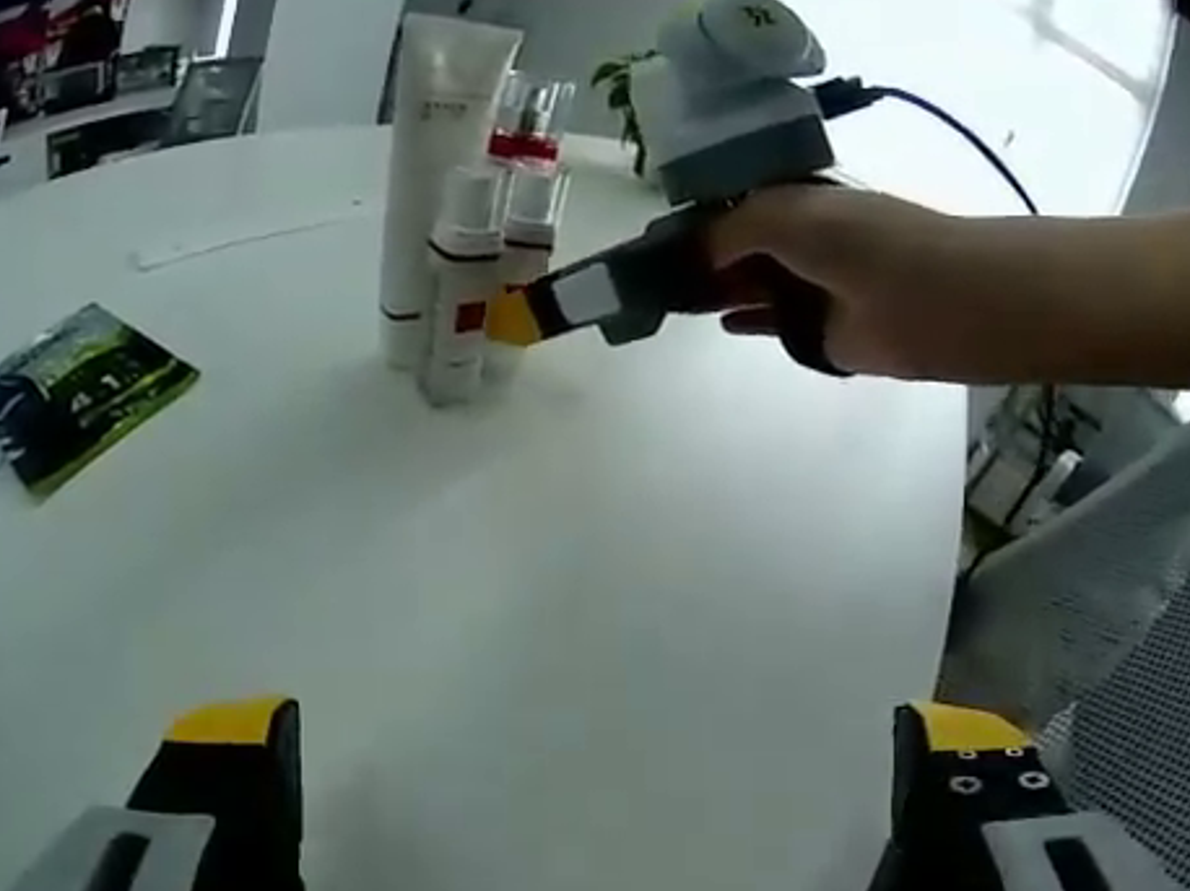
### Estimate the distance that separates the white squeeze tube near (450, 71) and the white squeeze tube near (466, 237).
3.2 inches

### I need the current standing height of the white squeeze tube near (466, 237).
4.4 inches

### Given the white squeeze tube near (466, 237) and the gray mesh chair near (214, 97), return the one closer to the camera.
the white squeeze tube

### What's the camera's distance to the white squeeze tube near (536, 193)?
9.3 inches

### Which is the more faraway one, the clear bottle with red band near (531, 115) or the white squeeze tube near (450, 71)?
the clear bottle with red band

